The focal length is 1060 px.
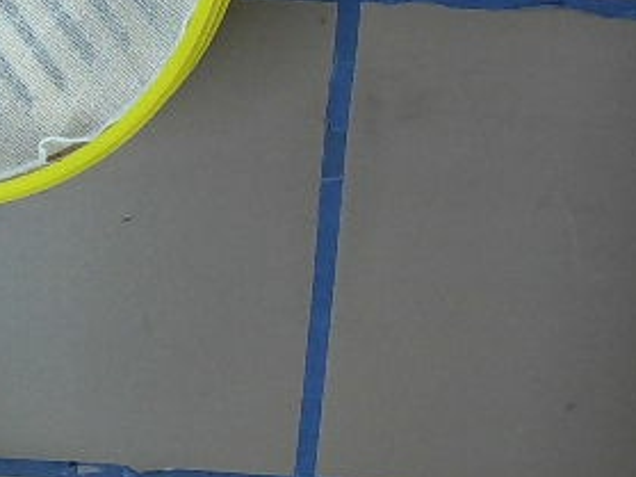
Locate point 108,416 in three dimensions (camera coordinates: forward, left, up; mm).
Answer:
(511, 102, -87)

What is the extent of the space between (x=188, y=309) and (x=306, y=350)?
6.0cm

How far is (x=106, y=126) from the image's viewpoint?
376 mm

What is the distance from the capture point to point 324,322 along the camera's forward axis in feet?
1.655

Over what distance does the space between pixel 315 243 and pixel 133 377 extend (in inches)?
4.32

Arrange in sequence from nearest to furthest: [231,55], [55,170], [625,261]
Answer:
1. [55,170]
2. [231,55]
3. [625,261]

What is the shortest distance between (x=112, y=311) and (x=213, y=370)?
5.6cm

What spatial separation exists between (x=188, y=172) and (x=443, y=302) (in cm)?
13.5

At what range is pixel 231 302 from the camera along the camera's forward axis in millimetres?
500

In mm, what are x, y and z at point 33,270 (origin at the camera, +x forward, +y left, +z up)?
(490, 134, -15)

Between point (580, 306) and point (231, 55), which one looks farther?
point (580, 306)

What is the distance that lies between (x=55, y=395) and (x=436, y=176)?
0.209 meters

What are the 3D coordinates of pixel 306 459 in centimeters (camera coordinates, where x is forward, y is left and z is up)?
(52.2, 0.6, -10.8)

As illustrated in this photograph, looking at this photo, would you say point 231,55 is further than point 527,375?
No

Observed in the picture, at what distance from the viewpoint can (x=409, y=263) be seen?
1.639ft

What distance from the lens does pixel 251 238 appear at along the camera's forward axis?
492 millimetres

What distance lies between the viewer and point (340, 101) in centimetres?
47.8

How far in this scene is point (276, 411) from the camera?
51.5cm

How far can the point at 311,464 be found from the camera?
523 millimetres

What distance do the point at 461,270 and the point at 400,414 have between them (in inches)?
3.03

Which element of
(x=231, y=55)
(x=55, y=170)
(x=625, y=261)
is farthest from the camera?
(x=625, y=261)

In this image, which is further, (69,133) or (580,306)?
(580,306)

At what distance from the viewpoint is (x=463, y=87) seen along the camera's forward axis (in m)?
0.480
